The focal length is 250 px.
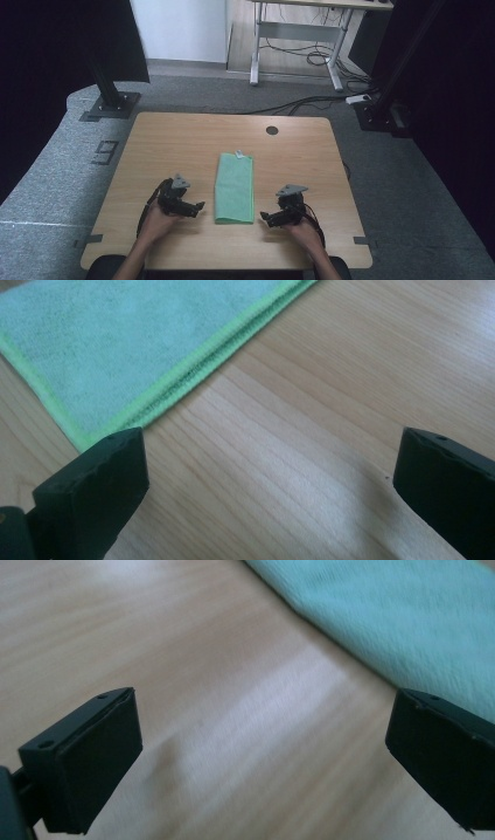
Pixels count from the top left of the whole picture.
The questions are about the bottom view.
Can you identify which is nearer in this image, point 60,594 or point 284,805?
point 284,805

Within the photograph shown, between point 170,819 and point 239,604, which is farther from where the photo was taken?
point 239,604

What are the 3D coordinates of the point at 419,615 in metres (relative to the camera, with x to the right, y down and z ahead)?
(0.098, -0.048, 0.143)

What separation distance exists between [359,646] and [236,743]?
0.083 meters

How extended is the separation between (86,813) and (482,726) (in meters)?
0.099

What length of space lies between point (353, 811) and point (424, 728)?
0.051 m

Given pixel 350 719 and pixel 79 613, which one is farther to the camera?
pixel 79 613

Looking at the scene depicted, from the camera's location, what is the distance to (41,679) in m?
0.127

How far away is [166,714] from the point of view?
0.121 meters

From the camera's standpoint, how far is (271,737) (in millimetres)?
118

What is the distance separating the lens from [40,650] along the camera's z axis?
135 millimetres

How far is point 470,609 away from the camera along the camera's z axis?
0.146m

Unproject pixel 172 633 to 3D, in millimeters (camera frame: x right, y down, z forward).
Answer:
(-42, -38, 142)

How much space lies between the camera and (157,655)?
135mm

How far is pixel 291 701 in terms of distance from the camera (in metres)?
0.126

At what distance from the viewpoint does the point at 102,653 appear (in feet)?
0.442

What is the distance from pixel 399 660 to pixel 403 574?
71 mm

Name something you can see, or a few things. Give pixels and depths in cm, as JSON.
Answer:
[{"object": "cloth", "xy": [403, 617], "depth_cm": 14.1}]
